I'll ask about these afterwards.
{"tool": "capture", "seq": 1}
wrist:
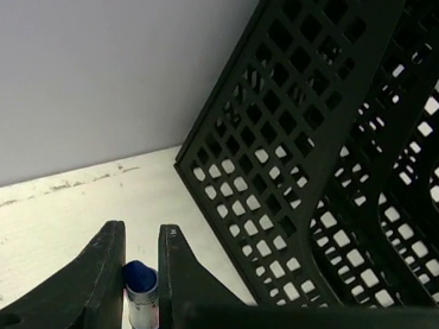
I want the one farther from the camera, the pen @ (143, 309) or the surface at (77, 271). The pen @ (143, 309).
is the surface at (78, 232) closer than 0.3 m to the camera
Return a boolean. False
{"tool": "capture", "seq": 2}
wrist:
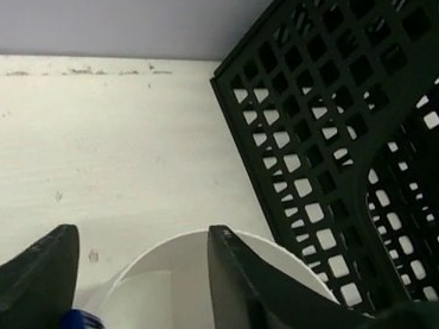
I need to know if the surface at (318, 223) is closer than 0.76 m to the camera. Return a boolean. True
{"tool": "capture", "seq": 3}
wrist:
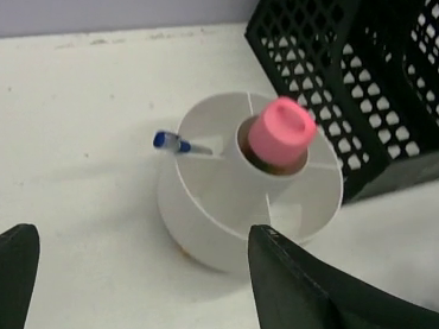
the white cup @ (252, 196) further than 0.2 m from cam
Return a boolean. True
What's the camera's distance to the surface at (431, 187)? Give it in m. 0.574 m.
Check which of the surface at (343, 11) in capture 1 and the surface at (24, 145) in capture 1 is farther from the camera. The surface at (24, 145) in capture 1.
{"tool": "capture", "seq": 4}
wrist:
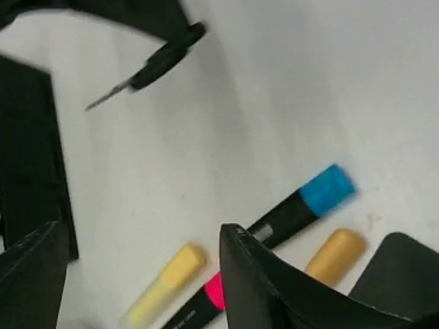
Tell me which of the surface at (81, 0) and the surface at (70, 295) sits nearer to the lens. The surface at (81, 0).
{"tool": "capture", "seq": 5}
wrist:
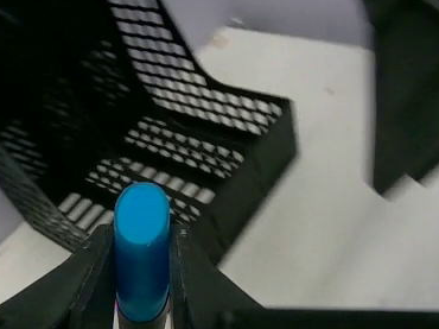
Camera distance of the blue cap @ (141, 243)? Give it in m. 0.124 m.
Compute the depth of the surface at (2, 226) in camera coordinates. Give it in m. 0.573 m.
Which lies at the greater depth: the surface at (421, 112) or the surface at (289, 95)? The surface at (289, 95).
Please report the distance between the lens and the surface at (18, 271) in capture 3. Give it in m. 0.124 m.
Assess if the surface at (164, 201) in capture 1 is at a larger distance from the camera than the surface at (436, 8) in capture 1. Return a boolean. True
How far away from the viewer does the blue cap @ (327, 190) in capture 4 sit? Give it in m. 0.349 m.
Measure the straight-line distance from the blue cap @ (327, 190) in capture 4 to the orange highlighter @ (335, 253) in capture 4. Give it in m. 0.046 m.
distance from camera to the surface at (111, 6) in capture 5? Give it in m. 0.578 m.
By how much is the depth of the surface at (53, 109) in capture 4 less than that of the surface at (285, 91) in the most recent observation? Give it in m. 0.121 m.
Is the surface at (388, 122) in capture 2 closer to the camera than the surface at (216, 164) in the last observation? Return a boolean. True
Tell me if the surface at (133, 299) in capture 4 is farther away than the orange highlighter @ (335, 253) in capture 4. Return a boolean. True
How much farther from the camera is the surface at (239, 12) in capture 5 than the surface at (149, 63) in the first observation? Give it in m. 0.500 m.
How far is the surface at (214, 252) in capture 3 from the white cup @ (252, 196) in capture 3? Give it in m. 0.056 m.
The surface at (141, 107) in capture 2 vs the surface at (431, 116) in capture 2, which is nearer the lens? The surface at (141, 107) in capture 2.
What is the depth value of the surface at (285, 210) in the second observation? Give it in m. 0.361 m.
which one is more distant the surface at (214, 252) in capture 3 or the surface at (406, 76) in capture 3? The surface at (406, 76) in capture 3.
